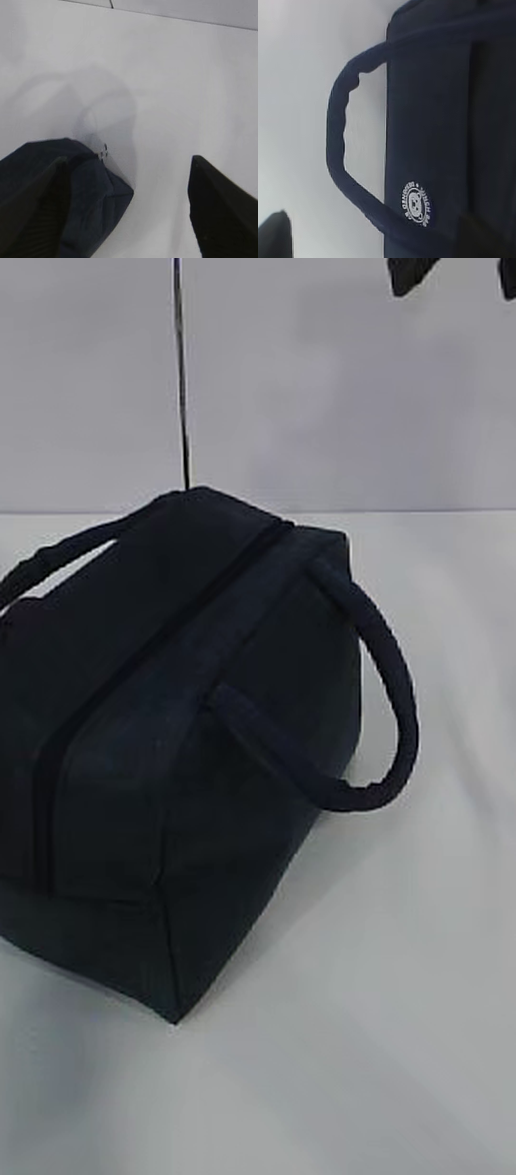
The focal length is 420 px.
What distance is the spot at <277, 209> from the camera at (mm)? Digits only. 355
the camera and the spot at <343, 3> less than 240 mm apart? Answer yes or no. No
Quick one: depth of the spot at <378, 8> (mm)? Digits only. 378
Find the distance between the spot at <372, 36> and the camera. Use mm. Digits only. 377
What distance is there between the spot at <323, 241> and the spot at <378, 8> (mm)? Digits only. 213
